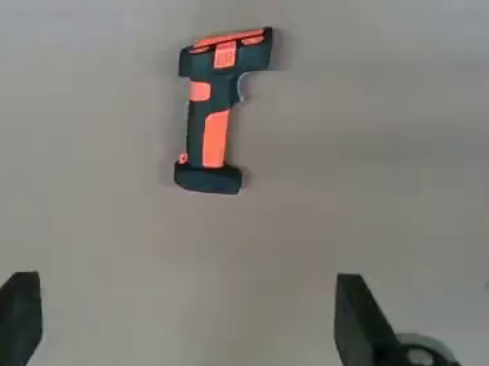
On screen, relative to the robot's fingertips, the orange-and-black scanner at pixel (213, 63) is higher.
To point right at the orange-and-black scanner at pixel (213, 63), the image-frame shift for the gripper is up.
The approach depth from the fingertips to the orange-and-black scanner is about 0.404 m.
